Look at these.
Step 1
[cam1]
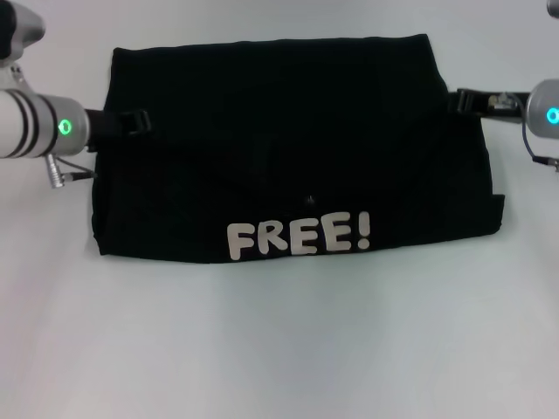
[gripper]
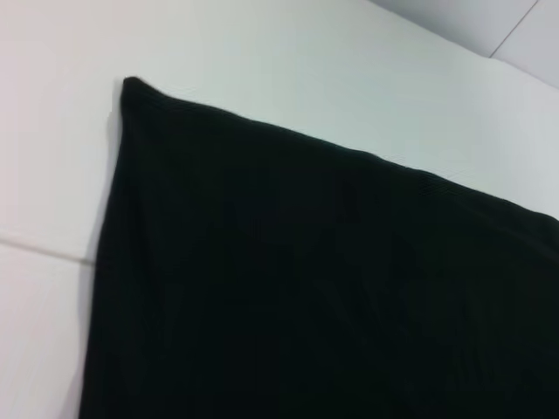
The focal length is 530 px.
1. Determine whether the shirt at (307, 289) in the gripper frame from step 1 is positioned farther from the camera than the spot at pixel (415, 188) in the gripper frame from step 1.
no
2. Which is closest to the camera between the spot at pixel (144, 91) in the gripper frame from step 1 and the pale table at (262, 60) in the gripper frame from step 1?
The nearer one is the spot at pixel (144, 91) in the gripper frame from step 1.
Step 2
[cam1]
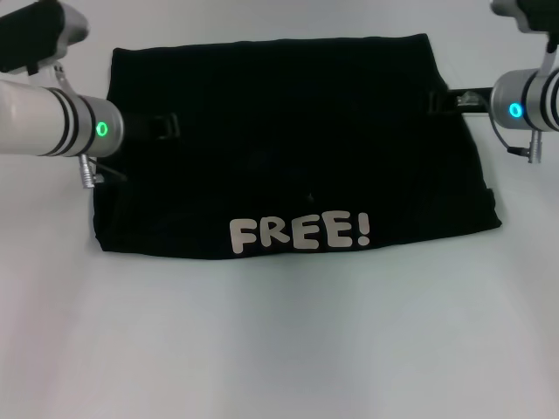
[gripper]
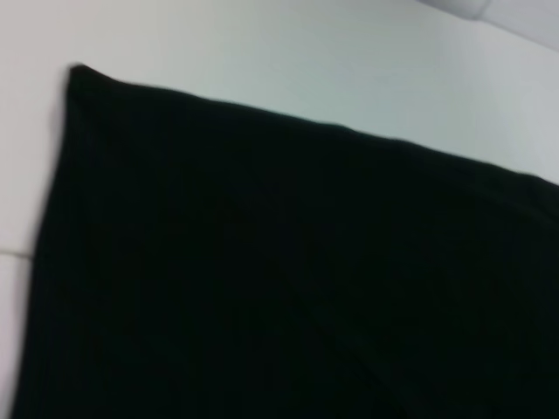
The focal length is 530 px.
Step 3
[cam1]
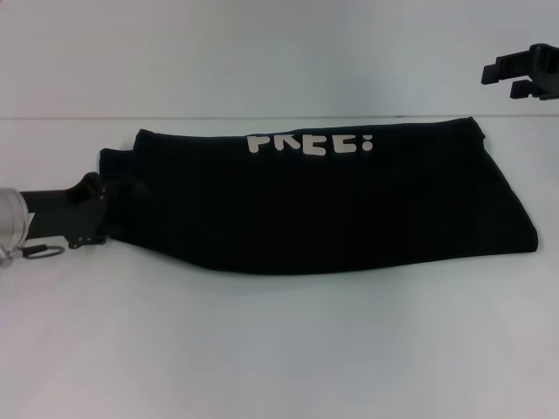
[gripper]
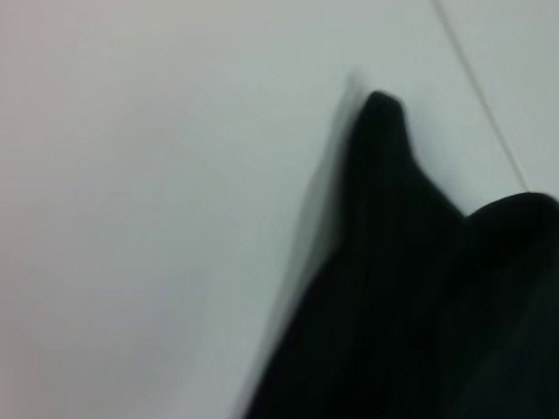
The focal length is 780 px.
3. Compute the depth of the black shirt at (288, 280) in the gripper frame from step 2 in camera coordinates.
Around 31.7 cm.
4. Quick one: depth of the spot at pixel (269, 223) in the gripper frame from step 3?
21.2 cm from the camera.
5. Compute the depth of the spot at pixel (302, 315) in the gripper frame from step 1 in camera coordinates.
The depth is 31.9 cm.
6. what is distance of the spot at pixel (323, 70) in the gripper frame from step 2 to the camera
51.8 cm from the camera.
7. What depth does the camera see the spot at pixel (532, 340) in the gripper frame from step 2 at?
About 36.2 cm.
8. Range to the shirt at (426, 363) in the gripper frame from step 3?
Maybe 21.2 cm.
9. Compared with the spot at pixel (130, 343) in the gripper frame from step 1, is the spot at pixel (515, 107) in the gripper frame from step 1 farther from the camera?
yes
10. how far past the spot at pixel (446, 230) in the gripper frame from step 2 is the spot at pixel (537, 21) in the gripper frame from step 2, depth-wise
Around 39.4 cm, I think.
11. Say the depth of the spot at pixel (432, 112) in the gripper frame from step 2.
Its depth is about 54.1 cm.
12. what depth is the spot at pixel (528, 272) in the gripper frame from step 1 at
About 46.1 cm.
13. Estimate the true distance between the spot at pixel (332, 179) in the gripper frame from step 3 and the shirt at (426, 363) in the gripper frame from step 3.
Approximately 6.3 cm.
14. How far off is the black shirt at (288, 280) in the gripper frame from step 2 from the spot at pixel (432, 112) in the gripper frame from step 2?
It's about 30.6 cm.
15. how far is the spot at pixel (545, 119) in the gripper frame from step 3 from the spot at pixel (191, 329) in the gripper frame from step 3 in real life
Roughly 26.2 cm.
